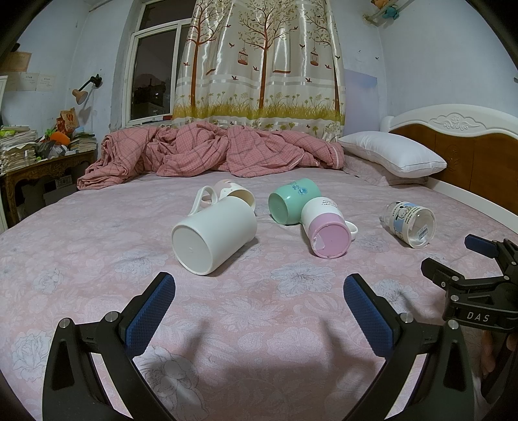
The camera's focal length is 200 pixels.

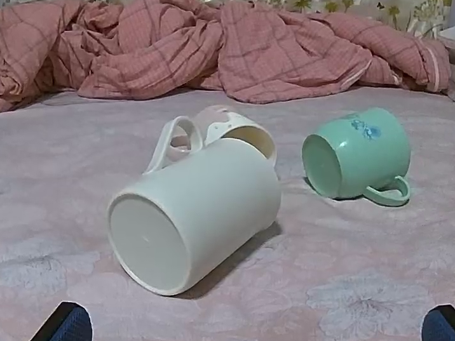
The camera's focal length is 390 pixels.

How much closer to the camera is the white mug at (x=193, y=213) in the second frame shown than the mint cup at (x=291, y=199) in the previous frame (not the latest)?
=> 15.9 cm
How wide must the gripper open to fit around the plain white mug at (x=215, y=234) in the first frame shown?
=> 8.1 cm
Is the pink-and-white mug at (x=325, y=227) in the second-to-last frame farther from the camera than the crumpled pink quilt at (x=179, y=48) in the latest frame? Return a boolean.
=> False
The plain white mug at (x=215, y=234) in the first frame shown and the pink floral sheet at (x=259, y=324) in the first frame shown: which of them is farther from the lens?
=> The plain white mug
